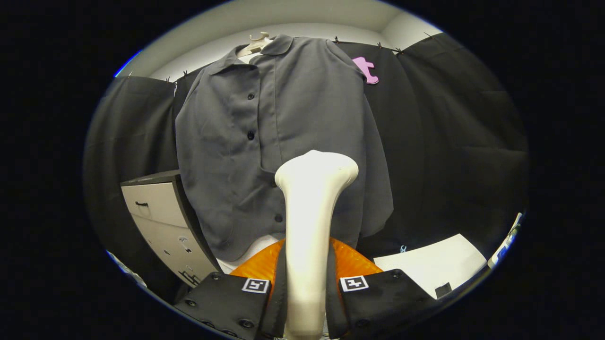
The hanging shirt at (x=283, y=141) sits 264 mm from the camera.
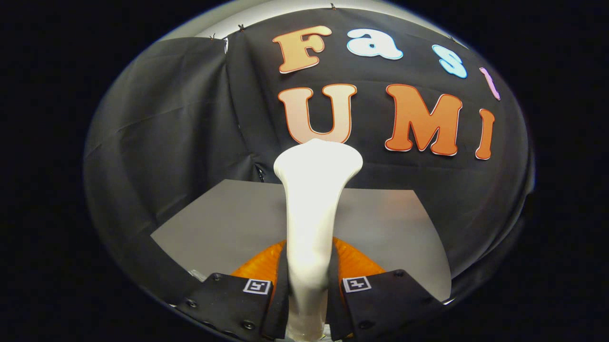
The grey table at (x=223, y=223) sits 254 mm from the camera.
